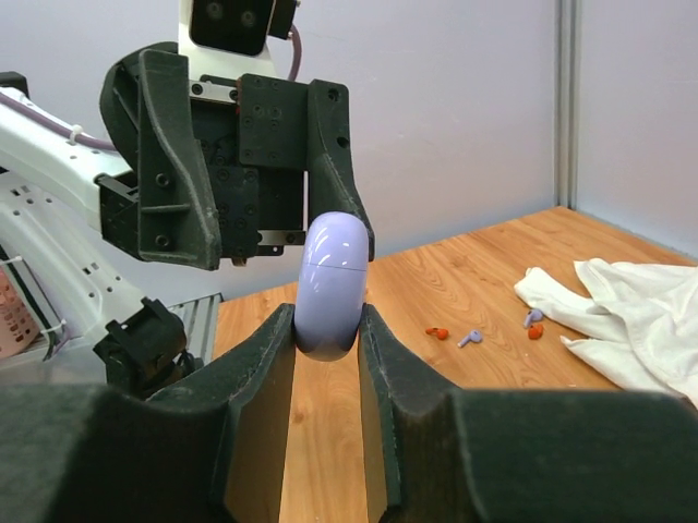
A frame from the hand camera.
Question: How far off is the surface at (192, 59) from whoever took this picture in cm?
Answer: about 22.1 centimeters

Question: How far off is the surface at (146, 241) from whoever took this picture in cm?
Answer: about 19.3 centimeters

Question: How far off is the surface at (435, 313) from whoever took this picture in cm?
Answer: about 62.1 centimeters

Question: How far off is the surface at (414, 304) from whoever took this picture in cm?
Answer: about 65.0 centimeters

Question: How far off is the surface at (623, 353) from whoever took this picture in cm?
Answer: about 43.4 centimeters

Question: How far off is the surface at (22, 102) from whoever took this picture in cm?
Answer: about 37.7 centimeters

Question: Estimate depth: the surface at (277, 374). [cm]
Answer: about 8.6 centimeters

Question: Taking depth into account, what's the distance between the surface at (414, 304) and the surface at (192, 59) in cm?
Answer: about 49.9 centimeters

